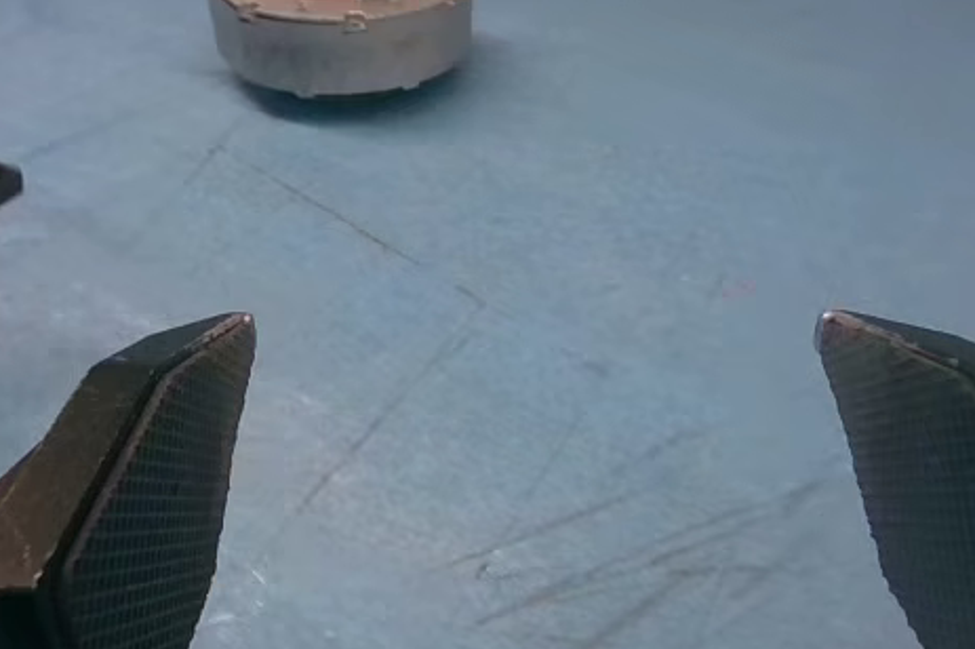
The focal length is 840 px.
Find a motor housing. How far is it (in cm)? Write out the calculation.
Position in the image: (340, 45)
Endpoints: (209, 11), (472, 11)
Size in the image = 472 − 209 = 263 px
Real size ≈ 9.7 cm
Distance = focal length × real size / size in the image = 840 × 9.7 / 263 = 31.0 cm
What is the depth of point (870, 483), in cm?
9.2
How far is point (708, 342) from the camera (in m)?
0.215
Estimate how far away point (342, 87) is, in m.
0.303
